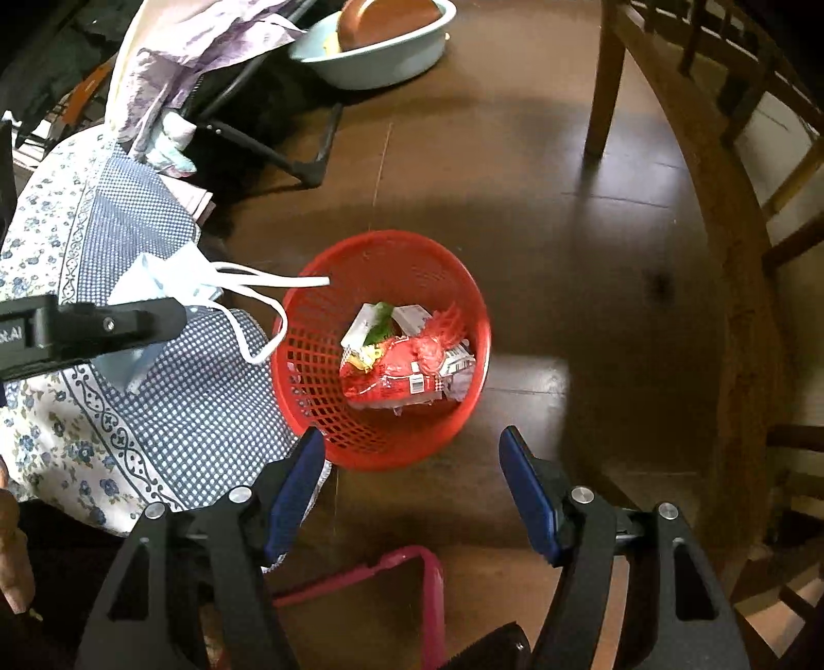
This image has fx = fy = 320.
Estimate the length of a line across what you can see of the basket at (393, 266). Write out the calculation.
Real size ≈ 20.3 cm
Opposite edges: (357, 469), (406, 232)
Size in pixels = √((406 - 357)² + (469 - 232)²) = 242 px
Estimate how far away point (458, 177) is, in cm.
45.5
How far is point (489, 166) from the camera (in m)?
0.441
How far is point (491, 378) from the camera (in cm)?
40.3
